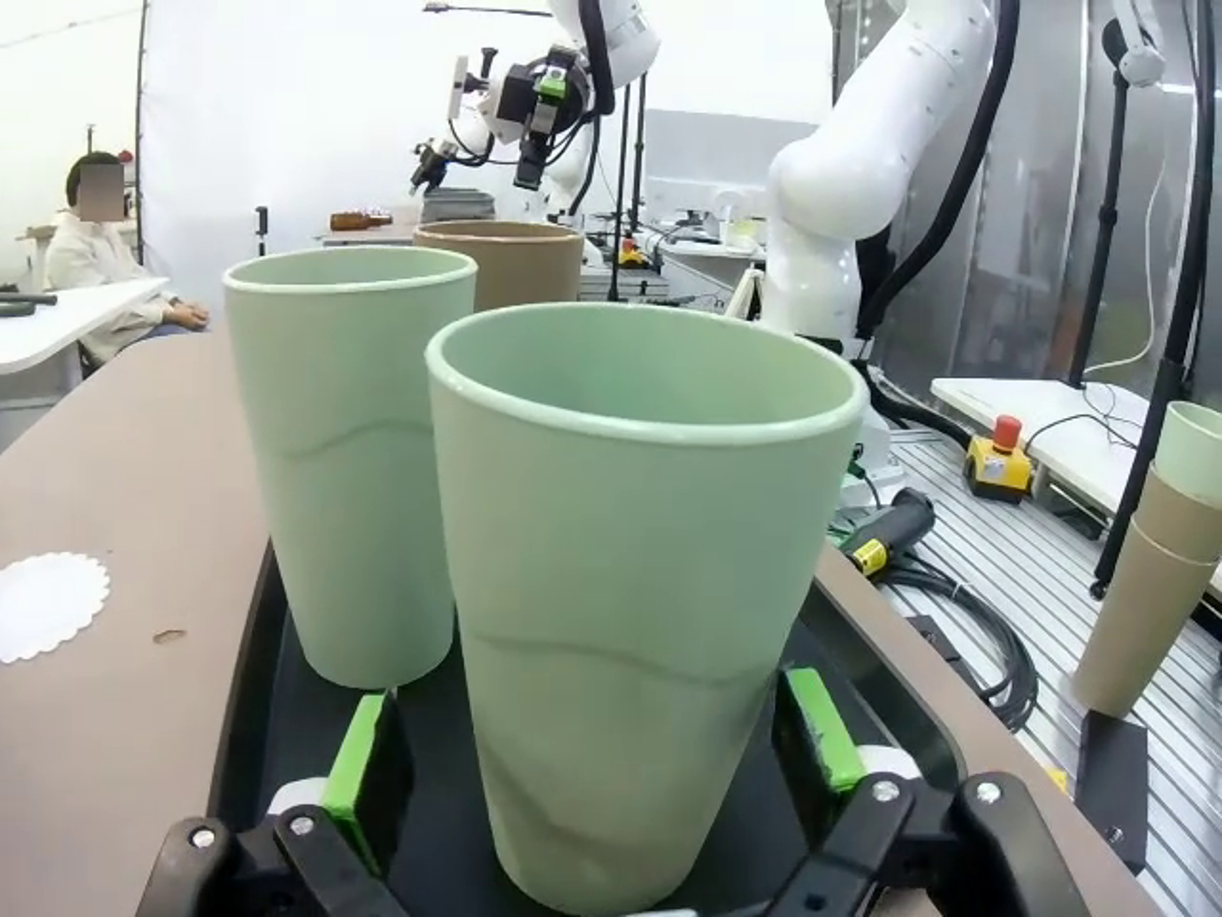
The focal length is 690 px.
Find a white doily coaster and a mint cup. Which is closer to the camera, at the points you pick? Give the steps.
White doily coaster: at (52, 593), depth ≈ 27.3 cm
Mint cup: at (642, 459), depth ≈ 10.1 cm
Depths: 10.1 < 27.3
Answer: mint cup
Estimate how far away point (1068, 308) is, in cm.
251.8
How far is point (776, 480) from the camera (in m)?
0.106
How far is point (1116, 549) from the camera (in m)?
0.462
